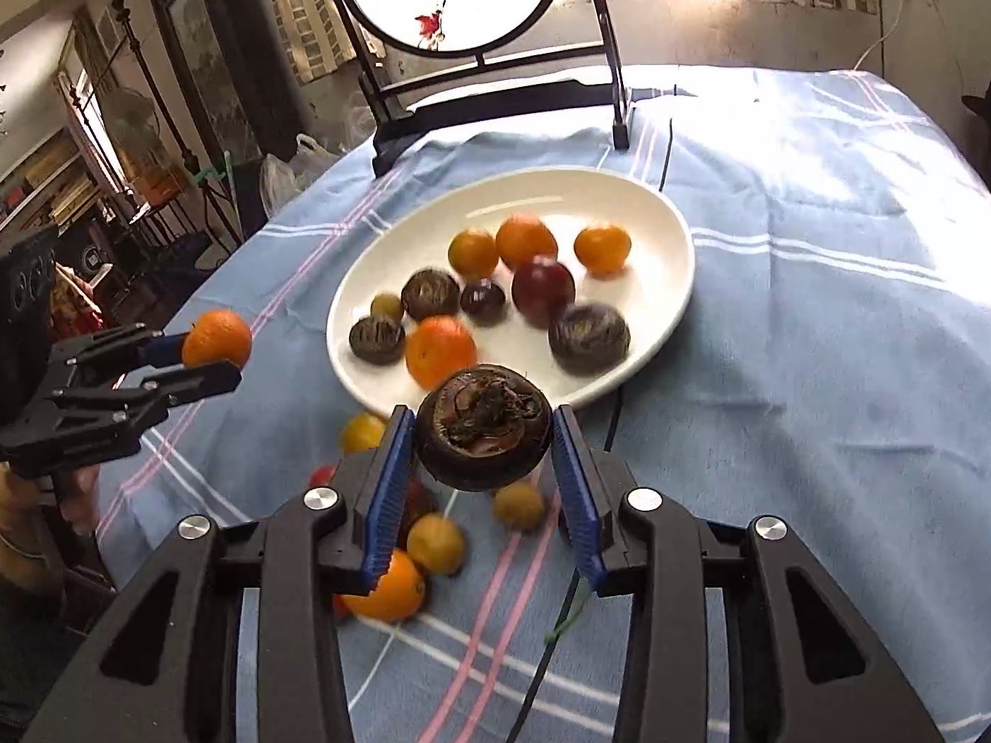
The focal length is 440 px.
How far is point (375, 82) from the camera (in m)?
0.56
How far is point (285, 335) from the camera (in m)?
0.36
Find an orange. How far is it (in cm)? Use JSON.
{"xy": [440, 347], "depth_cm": 24.0}
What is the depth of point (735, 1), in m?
0.75
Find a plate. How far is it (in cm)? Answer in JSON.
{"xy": [648, 293], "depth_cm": 25.6}
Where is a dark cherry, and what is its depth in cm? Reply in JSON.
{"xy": [483, 299], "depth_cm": 28.0}
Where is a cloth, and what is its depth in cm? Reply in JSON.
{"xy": [848, 379], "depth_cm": 17.4}
